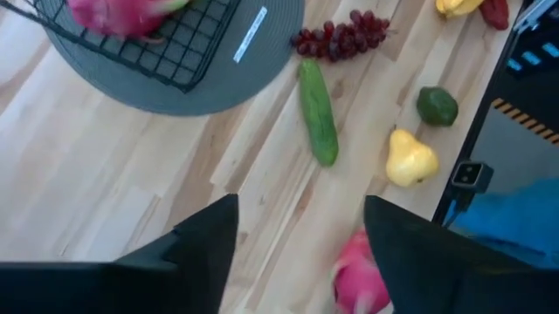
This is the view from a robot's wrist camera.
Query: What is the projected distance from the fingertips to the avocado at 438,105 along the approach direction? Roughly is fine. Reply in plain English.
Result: The along-axis distance from the fingertips to the avocado at 438,105 works out to 0.35 metres.
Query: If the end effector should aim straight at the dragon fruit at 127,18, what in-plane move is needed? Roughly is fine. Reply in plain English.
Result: To face the dragon fruit at 127,18 head-on, the hand should translate 0.19 metres to the left and 0.10 metres up.
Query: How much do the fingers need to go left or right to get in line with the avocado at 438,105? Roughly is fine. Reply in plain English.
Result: The left/right displacement of the avocado at 438,105 relative to the tool tip is 0.23 metres to the right.
